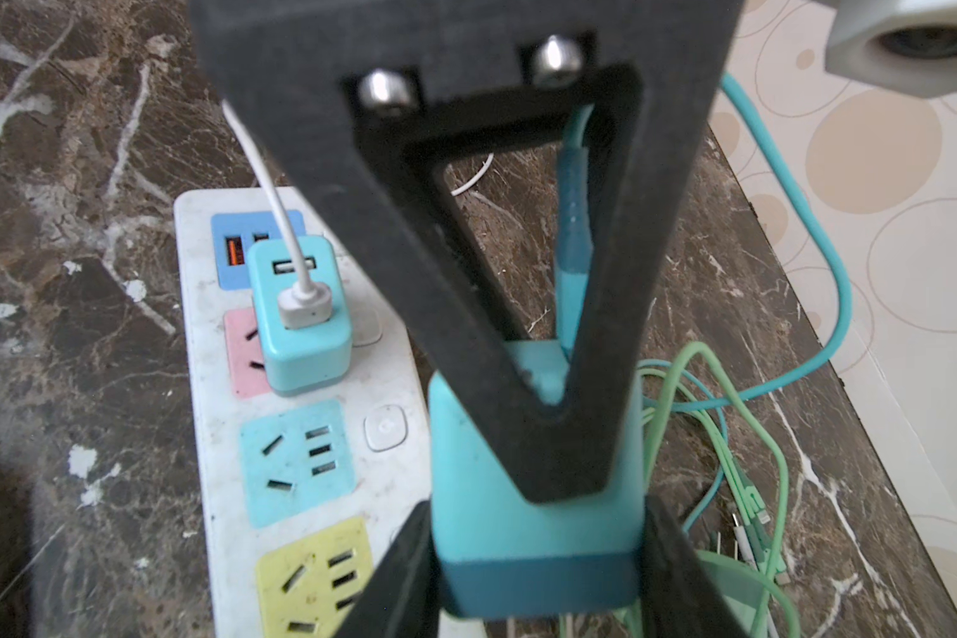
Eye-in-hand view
For the blue socket at x=295, y=460 versus the yellow socket at x=315, y=580 in the camera frame, the vertical direction is up.
Relative to the gripper, the charger is on the left.
to get centred horizontally in the frame, the yellow socket at x=315, y=580 needs to go right.
Direction to move the gripper sideways, away from the blue socket at x=295, y=460: right.
In image terms, the vertical direction the charger must move to reach the yellow socket at x=315, y=580 is down.
